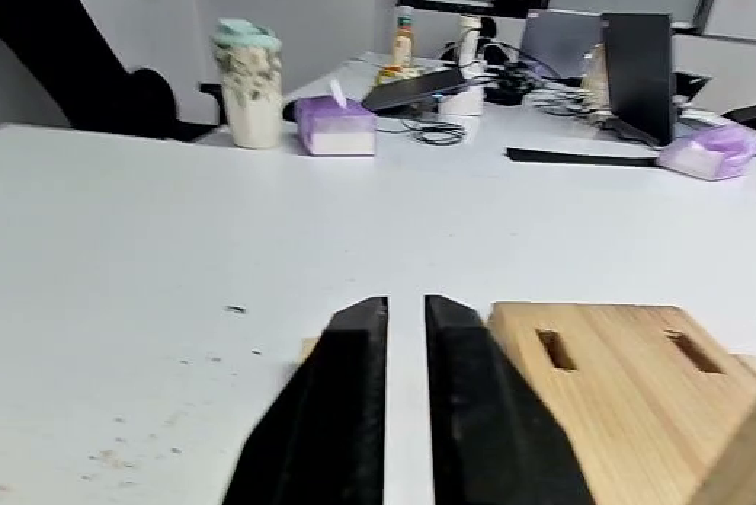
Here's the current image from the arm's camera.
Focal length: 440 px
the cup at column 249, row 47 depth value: 21.7 in
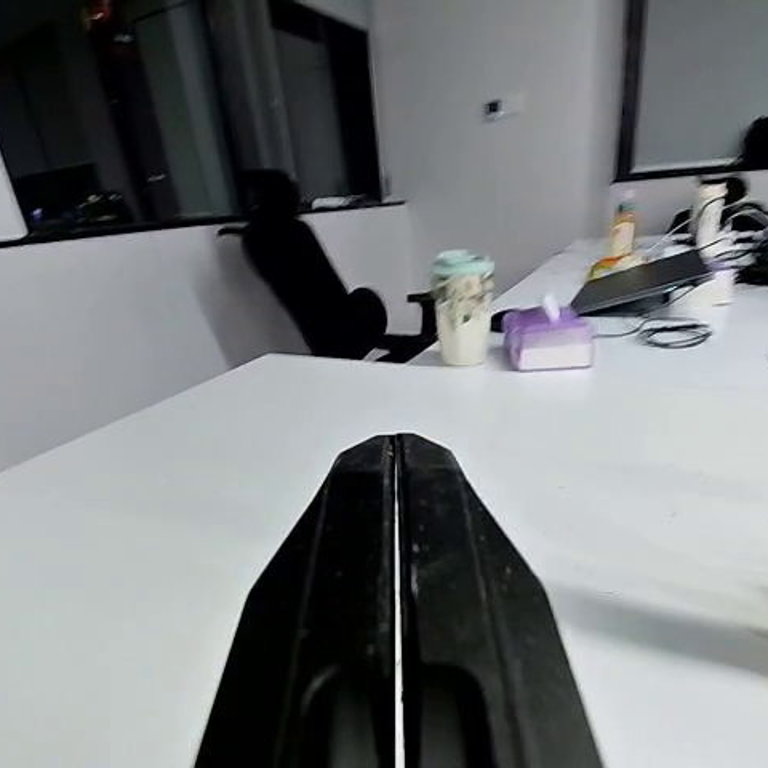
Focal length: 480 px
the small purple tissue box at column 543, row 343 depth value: 24.8 in
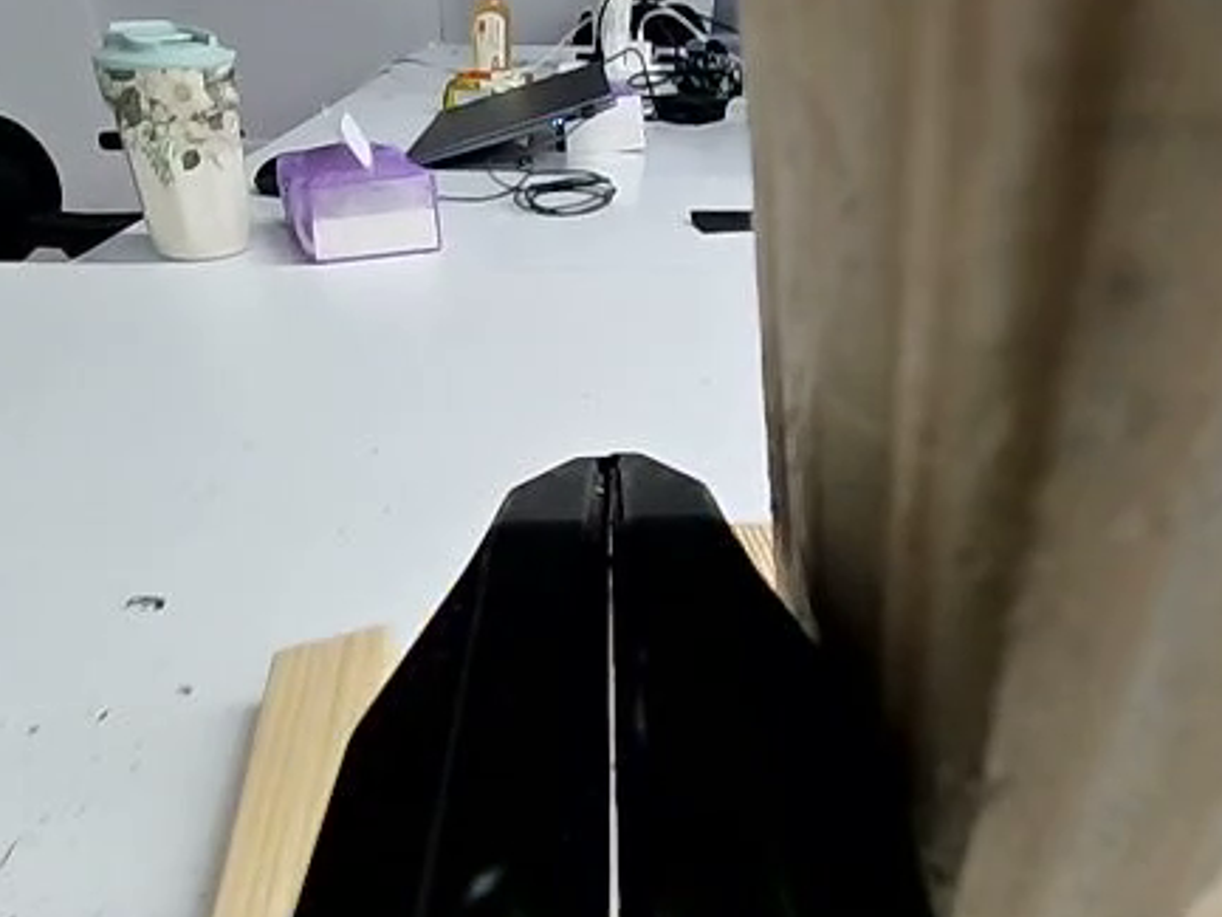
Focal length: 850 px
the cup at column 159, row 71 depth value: 21.9 in
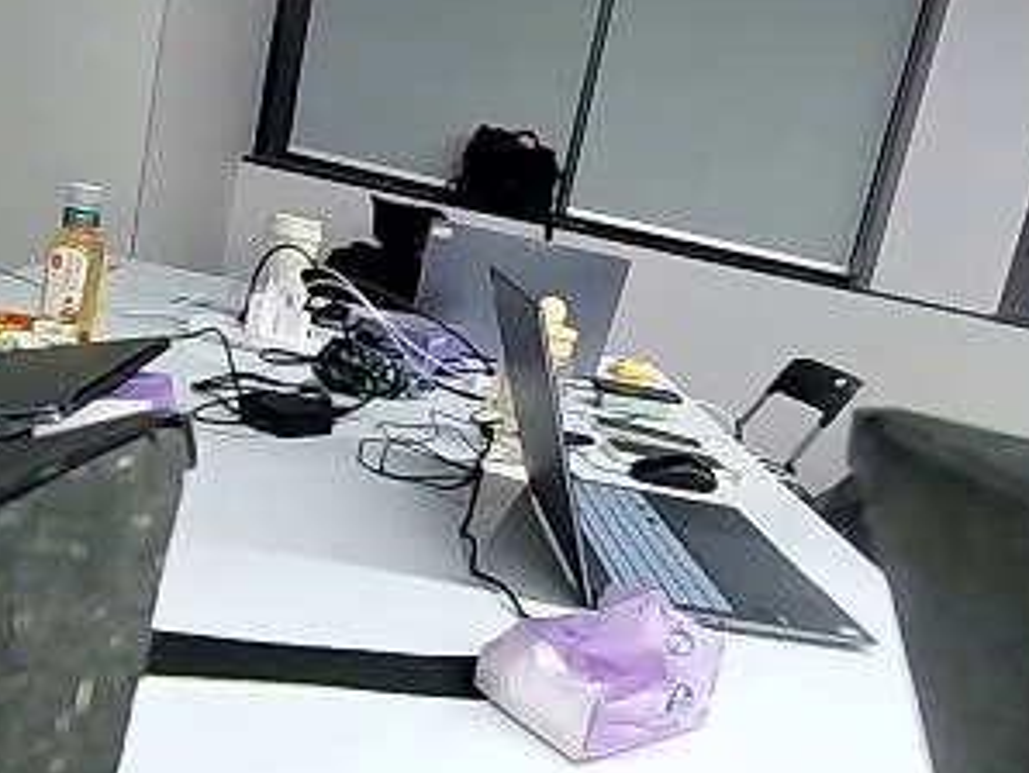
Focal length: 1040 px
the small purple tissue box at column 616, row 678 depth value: 22.7 in
